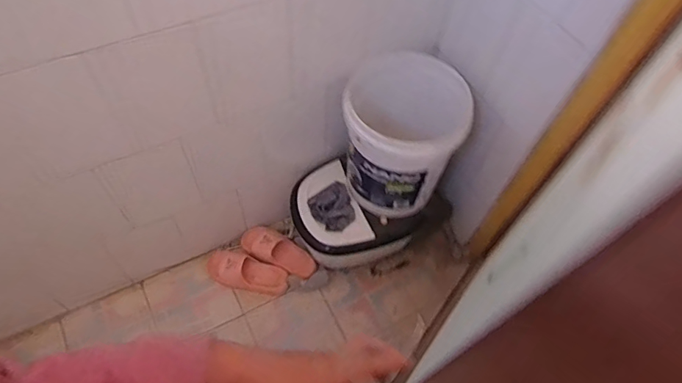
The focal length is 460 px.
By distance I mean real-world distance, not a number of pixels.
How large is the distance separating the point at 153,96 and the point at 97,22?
199 millimetres

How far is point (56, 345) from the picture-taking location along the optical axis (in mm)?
1448

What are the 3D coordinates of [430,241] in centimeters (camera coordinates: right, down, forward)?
(33.0, 18.3, 169.0)

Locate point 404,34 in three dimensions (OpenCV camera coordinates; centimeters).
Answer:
(16.7, -41.3, 119.7)

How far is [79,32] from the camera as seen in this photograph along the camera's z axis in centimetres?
83.5

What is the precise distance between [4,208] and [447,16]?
1.187 m

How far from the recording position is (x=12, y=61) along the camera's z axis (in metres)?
0.822

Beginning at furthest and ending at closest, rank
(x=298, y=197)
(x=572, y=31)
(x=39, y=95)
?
(x=298, y=197), (x=572, y=31), (x=39, y=95)

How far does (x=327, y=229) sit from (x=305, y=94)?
0.431 meters

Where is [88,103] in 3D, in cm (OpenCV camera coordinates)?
(-52.7, -18.3, 95.3)

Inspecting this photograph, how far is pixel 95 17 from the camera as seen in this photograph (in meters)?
0.828

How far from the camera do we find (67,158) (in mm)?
1029

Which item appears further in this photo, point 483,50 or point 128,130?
point 483,50

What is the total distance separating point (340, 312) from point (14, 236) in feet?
3.265

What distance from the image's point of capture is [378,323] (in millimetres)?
1651

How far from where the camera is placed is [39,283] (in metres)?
1.318

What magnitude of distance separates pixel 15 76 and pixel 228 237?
939 mm

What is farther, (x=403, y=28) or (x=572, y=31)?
(x=403, y=28)

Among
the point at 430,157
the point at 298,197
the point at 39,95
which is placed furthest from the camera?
the point at 298,197

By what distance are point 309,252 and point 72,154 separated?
0.876 meters

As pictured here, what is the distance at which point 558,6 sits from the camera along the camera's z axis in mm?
995

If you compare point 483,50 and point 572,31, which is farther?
point 483,50

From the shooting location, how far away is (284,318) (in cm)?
158.2
